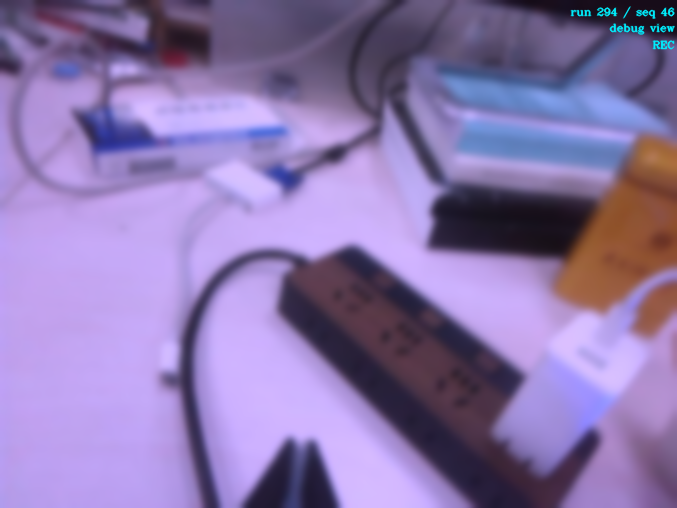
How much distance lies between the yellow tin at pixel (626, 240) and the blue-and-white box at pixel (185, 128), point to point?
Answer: 0.394 meters
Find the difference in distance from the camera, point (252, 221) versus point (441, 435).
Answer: 0.156 meters.
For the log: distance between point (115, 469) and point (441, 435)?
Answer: About 0.162 meters.
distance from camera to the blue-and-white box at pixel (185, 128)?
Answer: I'd estimate 0.466 meters.
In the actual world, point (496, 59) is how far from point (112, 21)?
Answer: It's about 0.481 meters.
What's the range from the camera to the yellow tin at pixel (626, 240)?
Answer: Close to 0.352 meters.
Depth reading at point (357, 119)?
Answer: About 0.622 meters from the camera.
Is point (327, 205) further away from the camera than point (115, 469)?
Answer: yep
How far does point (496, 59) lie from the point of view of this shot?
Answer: About 0.595 meters from the camera.
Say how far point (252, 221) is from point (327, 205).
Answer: Looks like 0.077 meters.
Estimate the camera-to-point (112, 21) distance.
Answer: Somewhere near 0.604 meters.
